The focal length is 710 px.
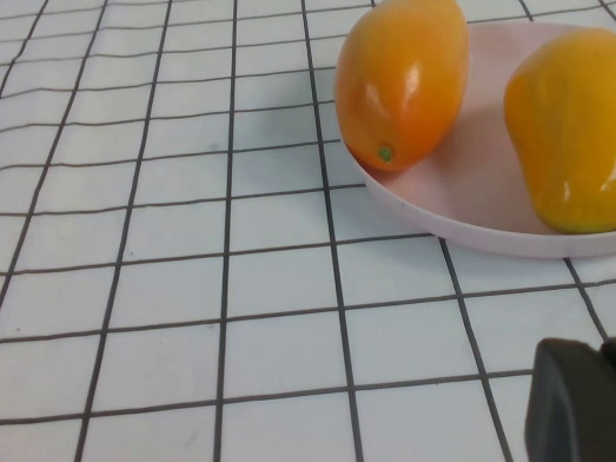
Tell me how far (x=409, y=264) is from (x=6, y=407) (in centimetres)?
16.8

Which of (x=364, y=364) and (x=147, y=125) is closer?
(x=364, y=364)

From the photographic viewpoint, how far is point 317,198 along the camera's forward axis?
343 mm

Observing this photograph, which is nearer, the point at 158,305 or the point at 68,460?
the point at 68,460

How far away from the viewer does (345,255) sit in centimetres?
31.2

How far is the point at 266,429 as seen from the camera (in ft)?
0.82

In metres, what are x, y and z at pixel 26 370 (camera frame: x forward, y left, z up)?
(0.280, 0.110, -0.055)

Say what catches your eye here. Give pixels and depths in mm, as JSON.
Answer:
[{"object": "pink plate", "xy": [461, 202], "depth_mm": 329}]

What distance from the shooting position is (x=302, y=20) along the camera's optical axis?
49.0 cm

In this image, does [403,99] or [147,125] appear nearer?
[403,99]

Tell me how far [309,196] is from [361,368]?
107 mm

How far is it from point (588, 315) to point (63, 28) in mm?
406

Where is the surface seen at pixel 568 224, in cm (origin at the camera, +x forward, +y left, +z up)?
(28.5, -10.4, 0.3)

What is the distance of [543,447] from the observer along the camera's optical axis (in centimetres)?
10.7

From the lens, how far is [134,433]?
0.25 metres

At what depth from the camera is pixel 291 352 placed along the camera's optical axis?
0.28m

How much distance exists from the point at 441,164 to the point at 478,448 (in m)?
0.16

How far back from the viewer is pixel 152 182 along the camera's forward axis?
1.199 feet
